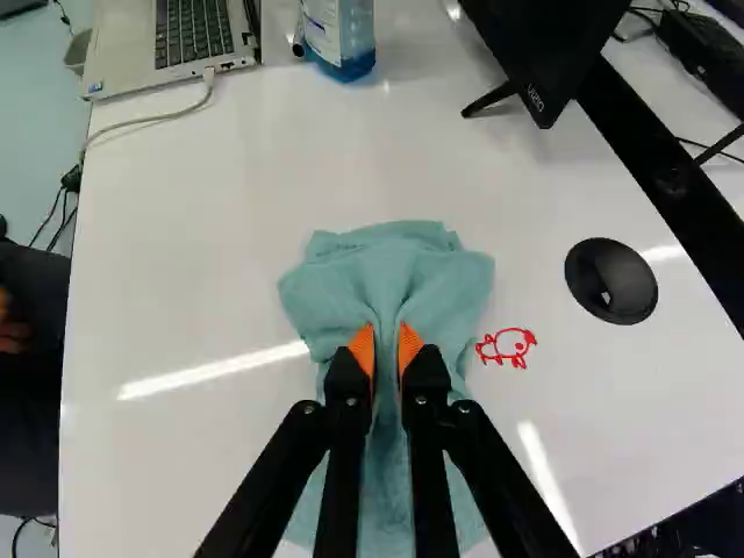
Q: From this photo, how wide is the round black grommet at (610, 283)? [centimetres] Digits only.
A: 9
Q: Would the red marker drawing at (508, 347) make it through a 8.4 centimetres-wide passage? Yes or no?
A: Yes.
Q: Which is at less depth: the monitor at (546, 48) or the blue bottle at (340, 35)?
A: monitor
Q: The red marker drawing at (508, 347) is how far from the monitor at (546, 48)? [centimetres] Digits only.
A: 27
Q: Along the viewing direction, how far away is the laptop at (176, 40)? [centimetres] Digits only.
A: 36
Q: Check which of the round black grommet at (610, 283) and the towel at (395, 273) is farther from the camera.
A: round black grommet
